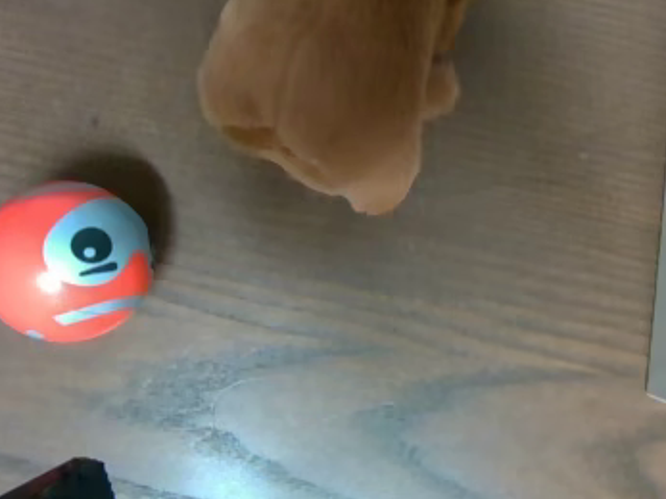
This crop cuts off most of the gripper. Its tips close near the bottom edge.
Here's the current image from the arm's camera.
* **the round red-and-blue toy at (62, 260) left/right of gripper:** Left.
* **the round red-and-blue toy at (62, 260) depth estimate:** 0.207 meters.
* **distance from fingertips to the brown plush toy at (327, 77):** 0.144 meters.
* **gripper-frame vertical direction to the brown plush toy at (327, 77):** Up.
